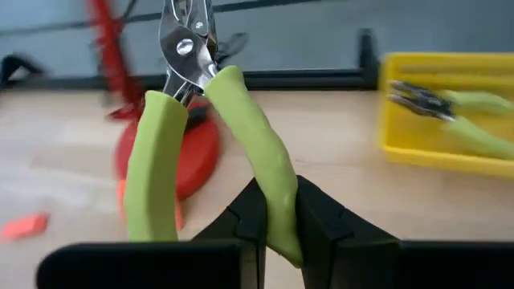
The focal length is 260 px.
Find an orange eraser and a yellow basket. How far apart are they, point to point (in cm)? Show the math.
Orange eraser: pixel (29, 225), depth ≈ 35.4 cm
Yellow basket: pixel (416, 144), depth ≈ 28.4 cm
Gap in the image plane ≈ 49.9 cm
Depth gap = 35.4 - 28.4 = 7.0 cm
Straight-line distance = √(gap in the image plane² + depth gap²) = √(49.9² + 7.0²) = 50.4 cm
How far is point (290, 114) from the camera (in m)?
0.342
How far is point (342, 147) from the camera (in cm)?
30.6
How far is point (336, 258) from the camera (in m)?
0.061
